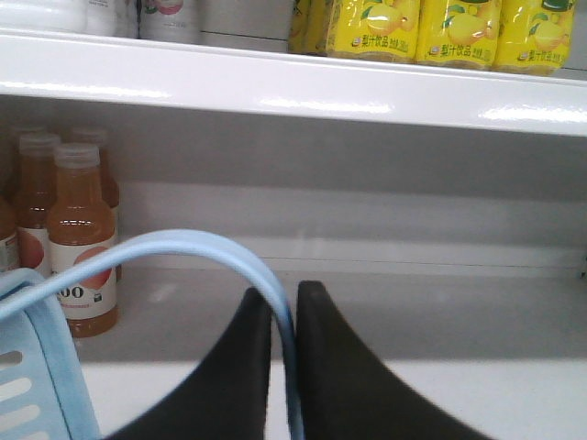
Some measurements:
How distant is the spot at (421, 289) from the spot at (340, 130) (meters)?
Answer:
0.248 meters
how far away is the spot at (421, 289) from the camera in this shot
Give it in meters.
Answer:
0.624 meters
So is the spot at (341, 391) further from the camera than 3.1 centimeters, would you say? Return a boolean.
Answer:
true
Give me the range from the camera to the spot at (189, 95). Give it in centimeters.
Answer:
21.5 centimeters
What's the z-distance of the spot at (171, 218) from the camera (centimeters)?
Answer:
59.1 centimeters
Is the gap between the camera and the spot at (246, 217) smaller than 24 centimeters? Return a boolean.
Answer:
false
